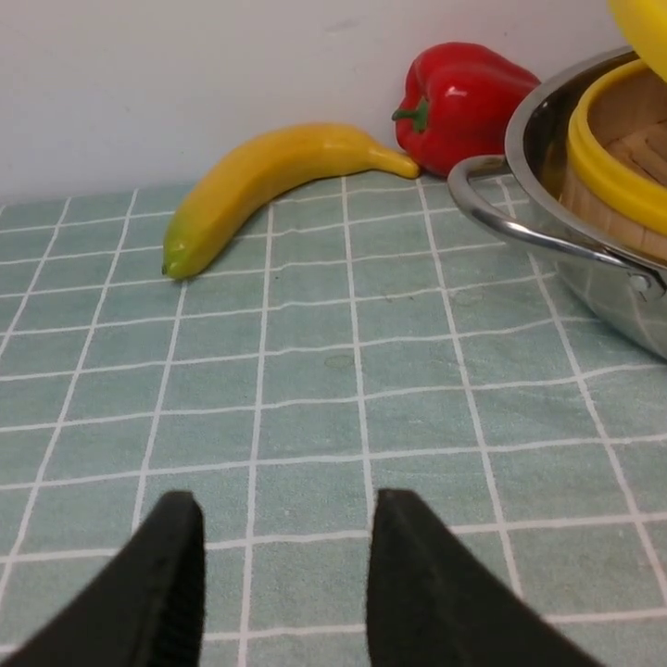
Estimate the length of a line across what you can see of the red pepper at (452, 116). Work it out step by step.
Real span ≈ 7.6 cm
Edge pixels: (425, 168), (488, 49)
Span in the image = √((488 − 425)² + (168 − 49)²) = 135 px
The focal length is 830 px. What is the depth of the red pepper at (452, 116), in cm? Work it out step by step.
Depth = focal length × real span ÷ span in the image = 830 × 7.6 ÷ 135 = 46.7 cm
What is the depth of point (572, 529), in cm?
29.9
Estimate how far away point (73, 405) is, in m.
0.39
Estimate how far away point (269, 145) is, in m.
0.51
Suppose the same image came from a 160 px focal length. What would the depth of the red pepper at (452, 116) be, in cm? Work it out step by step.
Depth = focal length × real span ÷ span in the image = 160 × 7.6 ÷ 135 = 9.0 cm
